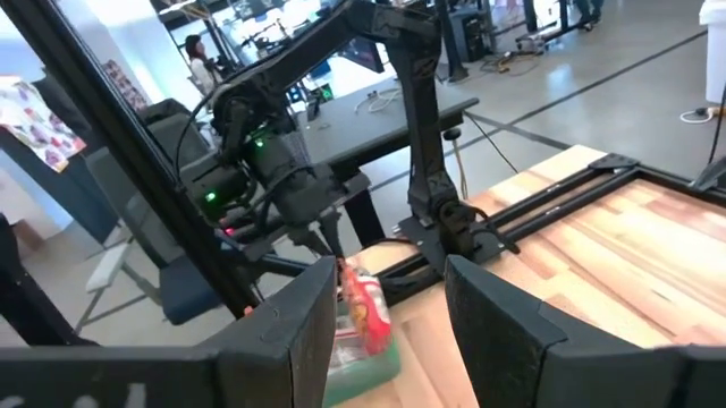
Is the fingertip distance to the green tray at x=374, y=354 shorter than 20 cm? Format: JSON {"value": false}
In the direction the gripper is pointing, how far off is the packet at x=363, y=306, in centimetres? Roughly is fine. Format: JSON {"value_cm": 32}
